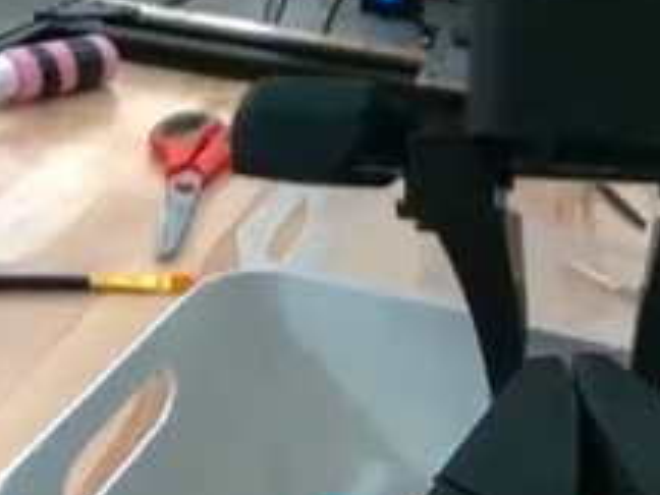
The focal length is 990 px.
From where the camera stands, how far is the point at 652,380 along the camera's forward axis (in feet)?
0.812

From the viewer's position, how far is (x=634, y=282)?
518 millimetres

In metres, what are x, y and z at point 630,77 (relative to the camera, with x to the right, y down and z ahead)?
(0.060, -0.034, 0.189)

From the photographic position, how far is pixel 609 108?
0.192m

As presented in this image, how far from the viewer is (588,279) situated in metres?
0.513

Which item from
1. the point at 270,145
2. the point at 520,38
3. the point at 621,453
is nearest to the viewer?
the point at 621,453

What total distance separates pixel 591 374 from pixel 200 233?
439 mm

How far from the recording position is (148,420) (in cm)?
37.3

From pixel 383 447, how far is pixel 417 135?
0.123 m

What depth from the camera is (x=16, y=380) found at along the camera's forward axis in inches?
15.70

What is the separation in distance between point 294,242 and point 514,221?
26.4cm

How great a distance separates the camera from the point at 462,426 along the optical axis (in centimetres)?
32.3

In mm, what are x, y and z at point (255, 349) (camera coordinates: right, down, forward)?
(-22, 33, 326)

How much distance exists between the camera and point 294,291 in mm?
325

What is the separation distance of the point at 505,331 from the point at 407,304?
63 mm

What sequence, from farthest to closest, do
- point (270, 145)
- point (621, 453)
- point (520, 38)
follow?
point (270, 145) → point (520, 38) → point (621, 453)

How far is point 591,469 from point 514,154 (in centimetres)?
16.9

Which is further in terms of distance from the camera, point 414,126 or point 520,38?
point 414,126

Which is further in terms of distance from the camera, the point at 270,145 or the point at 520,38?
the point at 270,145

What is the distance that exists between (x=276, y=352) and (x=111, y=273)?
0.173 meters

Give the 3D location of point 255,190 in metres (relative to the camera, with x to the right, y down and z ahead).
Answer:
(-0.040, -0.033, 0.585)

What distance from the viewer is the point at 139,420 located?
1.225 ft
